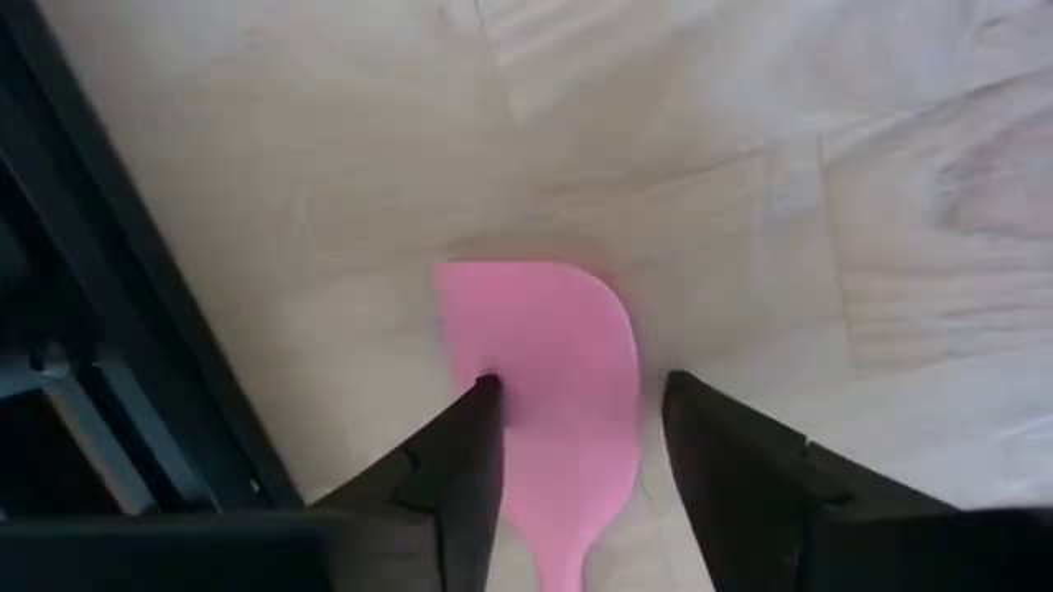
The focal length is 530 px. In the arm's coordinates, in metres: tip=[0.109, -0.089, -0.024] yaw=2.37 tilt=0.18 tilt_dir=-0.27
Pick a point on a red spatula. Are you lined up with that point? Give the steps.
Red spatula: pixel (535, 319)
Spot straight below the gripper: (579, 394)
Error right in the image ≈ -0.009 m
Error up in the image ≈ 0.018 m
Image right, in the arm's axes = (cos(yaw), sin(yaw)) = (cos(2.37), sin(2.37)) = (-0.717, 0.697)
Image up, in the arm's axes = (-sin(yaw), cos(yaw)) = (-0.697, -0.717)
Move = error right · image right + error up · image up = -0.009 · (-0.717, 0.697) + 0.018 · (-0.697, -0.717) = (-0.006, -0.019) m
Target = tip + move = (0.109, -0.089) + (-0.006, -0.019) = (0.103, -0.108) m
Length of the move = √((-0.006)² + (-0.019)²) = 0.01992 m
Lined up (within 0.02 m)? 0.01992 < 0.02, so yes
